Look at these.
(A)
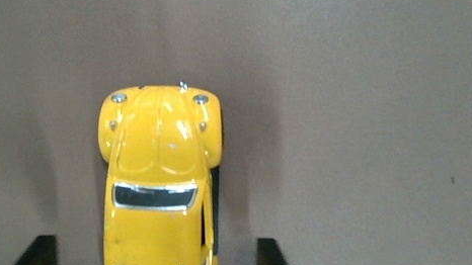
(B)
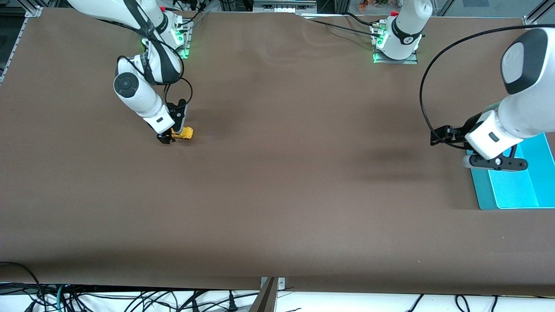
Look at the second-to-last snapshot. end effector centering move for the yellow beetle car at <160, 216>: 0 in to the right, 1 in up
